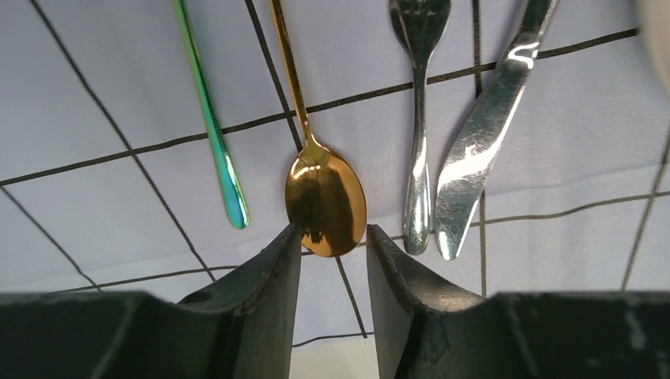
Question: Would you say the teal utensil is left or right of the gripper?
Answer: Left.

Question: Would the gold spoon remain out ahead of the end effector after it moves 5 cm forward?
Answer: Nope.

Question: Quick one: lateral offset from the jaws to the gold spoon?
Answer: Left 0.4 cm.

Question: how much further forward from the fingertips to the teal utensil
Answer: 2.8 cm.

